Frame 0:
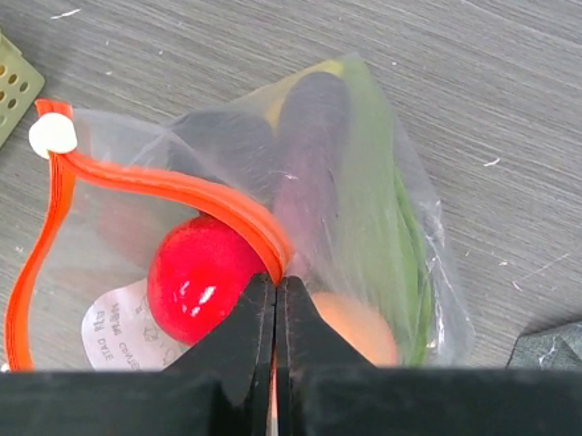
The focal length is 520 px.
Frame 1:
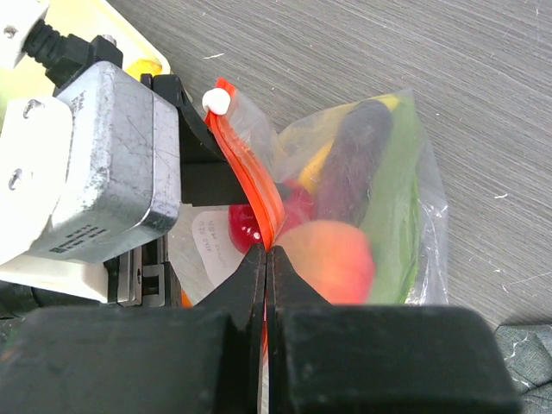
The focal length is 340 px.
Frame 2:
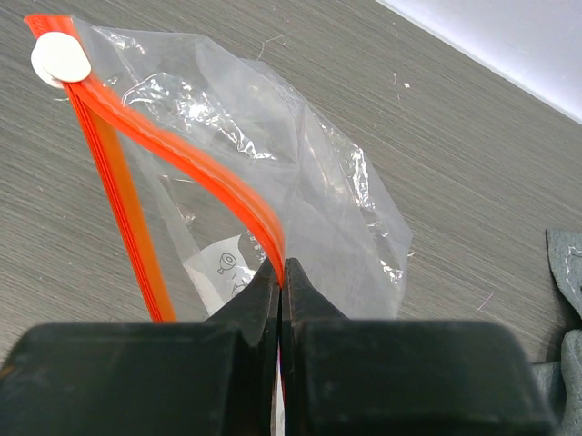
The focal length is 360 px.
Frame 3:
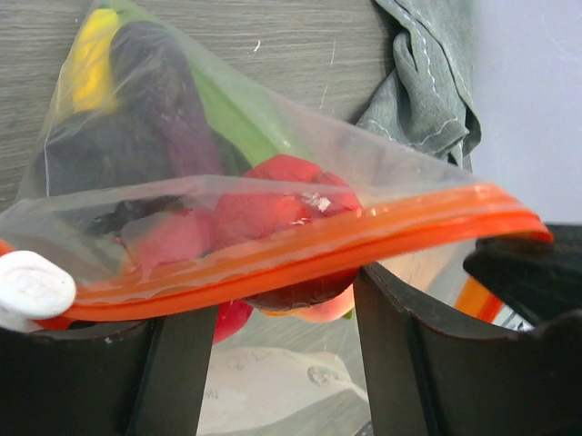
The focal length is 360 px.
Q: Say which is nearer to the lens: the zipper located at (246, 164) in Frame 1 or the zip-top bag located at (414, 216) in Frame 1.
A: The zipper
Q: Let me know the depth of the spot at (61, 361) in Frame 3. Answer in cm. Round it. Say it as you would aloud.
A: Five centimetres
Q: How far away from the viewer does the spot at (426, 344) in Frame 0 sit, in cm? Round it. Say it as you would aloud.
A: Thirty-six centimetres
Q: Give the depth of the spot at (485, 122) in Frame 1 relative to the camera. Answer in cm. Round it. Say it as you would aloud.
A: Thirty-four centimetres
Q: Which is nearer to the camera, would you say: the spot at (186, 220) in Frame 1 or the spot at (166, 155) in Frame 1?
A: The spot at (166, 155) in Frame 1
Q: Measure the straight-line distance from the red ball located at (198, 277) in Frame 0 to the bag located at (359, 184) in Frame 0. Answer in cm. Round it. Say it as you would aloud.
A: Fifteen centimetres
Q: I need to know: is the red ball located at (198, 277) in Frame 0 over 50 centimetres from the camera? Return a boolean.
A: False
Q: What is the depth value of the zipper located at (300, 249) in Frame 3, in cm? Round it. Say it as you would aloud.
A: Eight centimetres
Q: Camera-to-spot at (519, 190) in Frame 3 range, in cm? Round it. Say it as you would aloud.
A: Fifty-four centimetres
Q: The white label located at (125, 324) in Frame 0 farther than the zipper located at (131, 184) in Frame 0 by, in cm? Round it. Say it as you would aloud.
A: Twelve centimetres
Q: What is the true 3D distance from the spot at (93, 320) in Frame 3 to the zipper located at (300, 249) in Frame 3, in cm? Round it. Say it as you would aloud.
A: Five centimetres
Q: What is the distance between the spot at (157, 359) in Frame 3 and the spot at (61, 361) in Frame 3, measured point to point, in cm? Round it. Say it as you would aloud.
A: Three centimetres
